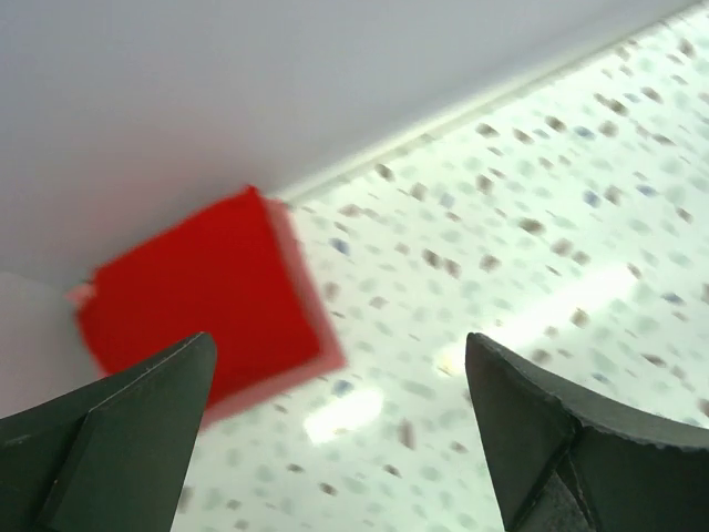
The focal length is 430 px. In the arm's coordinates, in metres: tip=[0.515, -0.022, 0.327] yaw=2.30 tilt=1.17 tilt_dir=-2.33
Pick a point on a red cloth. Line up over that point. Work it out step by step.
Red cloth: pixel (213, 276)
Going straight down, the gripper lands at: (404, 389)
Offset right in the picture ≈ -0.191 m
Offset up in the picture ≈ 0.112 m
Picture right, in the arm's axes = (cos(yaw), sin(yaw)) = (cos(2.30), sin(2.30)) = (-0.666, 0.746)
Picture up, in the arm's axes = (-sin(yaw), cos(yaw)) = (-0.746, -0.666)
Move = offset right · picture right + offset up · picture up = -0.191 · (-0.666, 0.746) + 0.112 · (-0.746, -0.666) = (0.044, -0.217) m
New position = tip + move = (0.515, -0.022) + (0.044, -0.217) = (0.559, -0.239) m
Length of the move = √(0.044² + (-0.217)²) = 0.221 m
Already lined up (within 0.02 m)? 0.221 ≥ 0.02, so no
